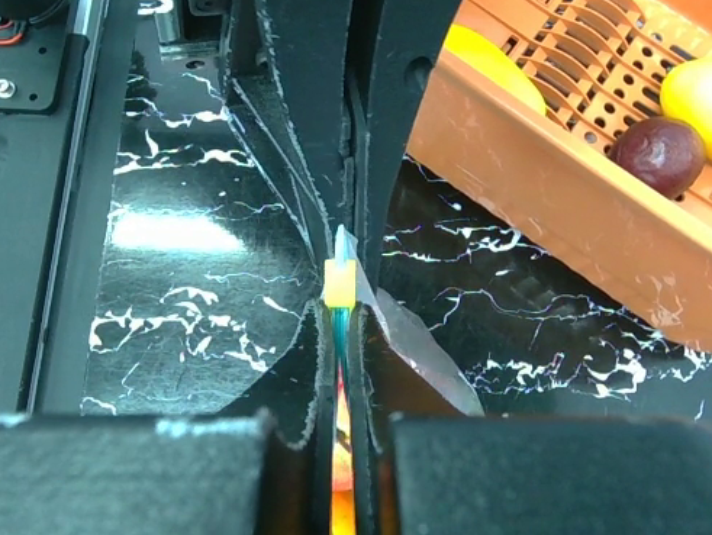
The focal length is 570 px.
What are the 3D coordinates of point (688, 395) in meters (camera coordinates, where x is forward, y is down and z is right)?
(0.412, 0.092, 0.239)

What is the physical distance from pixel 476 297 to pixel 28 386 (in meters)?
0.316

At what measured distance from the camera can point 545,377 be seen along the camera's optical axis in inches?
16.03

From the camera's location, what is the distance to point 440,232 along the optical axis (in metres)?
0.424

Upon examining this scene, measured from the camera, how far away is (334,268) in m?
0.142

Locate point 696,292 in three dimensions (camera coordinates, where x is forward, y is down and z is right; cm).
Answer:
(30.6, 1.3, 18.3)

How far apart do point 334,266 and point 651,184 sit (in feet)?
1.026

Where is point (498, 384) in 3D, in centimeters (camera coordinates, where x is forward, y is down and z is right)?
(40.3, 8.2, 10.0)

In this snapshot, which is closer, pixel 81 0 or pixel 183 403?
pixel 183 403

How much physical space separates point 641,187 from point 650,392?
21.3cm

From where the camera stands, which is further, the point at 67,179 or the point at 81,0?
the point at 81,0

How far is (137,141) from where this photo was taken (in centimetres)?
42.3

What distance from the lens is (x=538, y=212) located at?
1.149ft

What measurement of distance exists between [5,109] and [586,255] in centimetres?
42.6

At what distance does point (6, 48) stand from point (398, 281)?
34.7 cm

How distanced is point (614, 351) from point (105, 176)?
39.5 cm

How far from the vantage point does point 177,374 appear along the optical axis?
0.389m

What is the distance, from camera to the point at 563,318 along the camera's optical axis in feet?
1.369

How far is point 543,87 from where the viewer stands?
1.415ft

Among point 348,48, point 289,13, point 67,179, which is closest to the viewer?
point 289,13

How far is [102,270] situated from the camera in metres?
0.401

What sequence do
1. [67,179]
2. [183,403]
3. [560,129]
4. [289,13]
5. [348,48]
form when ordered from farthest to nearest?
[67,179] → [183,403] → [560,129] → [348,48] → [289,13]

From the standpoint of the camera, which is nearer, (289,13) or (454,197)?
(289,13)
